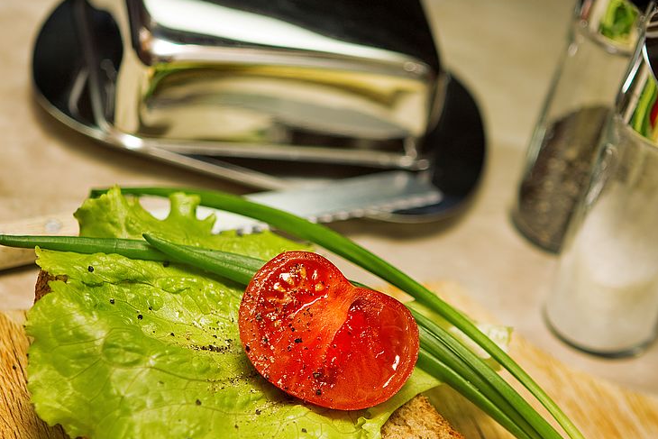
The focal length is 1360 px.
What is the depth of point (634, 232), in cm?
35.1
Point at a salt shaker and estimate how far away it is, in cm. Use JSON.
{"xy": [645, 184], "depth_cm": 34.4}
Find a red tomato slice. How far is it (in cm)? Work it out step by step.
Position in the image: (326, 334)
Endpoints: (247, 291), (407, 378)
Apparent size = √((407 − 247)² + (378 − 291)²) = 182 px
Actual size ≈ 3.8 cm
Distance from the camera = focal length × actual size / apparent size = 1360 × 3.8 / 182 = 28.4 cm
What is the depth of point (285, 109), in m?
0.375
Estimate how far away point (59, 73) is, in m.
0.387
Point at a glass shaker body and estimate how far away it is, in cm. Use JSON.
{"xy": [576, 111], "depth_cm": 38.3}
